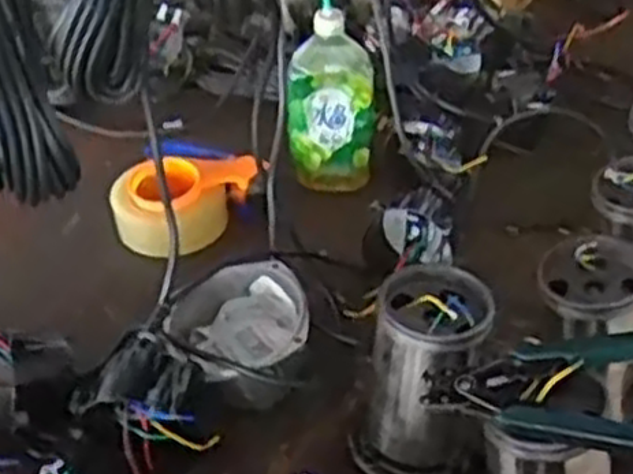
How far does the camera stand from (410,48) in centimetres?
117.4

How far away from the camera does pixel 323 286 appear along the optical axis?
98.2 cm

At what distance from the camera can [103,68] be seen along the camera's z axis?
2.401 ft

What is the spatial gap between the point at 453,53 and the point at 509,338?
1.198 feet

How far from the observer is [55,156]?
654mm

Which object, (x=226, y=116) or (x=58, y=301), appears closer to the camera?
(x=58, y=301)

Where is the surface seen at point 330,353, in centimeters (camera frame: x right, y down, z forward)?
(1.3, 11.1, 93.3)

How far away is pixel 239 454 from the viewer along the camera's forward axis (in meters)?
0.847

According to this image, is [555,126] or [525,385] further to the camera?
[555,126]

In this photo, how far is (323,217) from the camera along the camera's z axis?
105.6 cm

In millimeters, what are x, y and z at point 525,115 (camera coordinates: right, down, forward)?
(236, -137, 1085)

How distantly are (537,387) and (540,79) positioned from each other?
606mm

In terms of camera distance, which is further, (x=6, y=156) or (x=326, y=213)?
(x=326, y=213)

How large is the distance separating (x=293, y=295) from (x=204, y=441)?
0.561 ft

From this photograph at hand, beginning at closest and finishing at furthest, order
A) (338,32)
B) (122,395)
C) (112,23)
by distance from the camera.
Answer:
(112,23) < (122,395) < (338,32)

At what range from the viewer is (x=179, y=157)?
3.457ft

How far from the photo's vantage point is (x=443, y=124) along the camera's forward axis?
1114mm

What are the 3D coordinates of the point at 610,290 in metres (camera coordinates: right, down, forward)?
(0.236, 0.043, 0.765)

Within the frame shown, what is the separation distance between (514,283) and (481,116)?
0.633ft

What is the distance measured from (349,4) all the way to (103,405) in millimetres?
694

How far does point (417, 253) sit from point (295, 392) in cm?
22.6

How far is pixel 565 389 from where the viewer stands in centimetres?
67.6

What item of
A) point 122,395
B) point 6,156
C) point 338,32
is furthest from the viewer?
point 338,32
